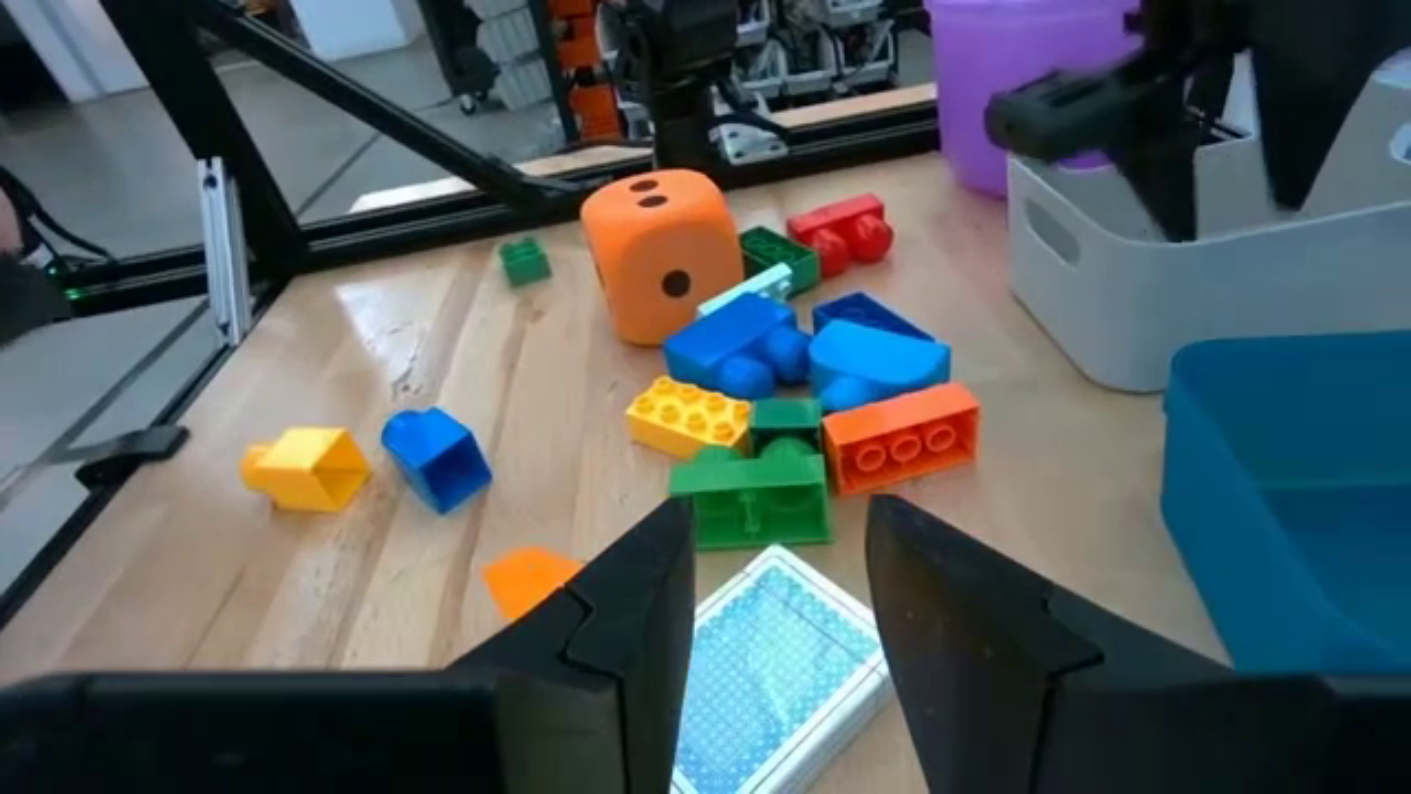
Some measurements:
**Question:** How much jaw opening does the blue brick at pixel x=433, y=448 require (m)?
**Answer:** 0.037

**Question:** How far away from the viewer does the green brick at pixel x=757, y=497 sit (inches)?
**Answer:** 11.3

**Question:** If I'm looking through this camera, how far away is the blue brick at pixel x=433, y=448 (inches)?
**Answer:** 13.3

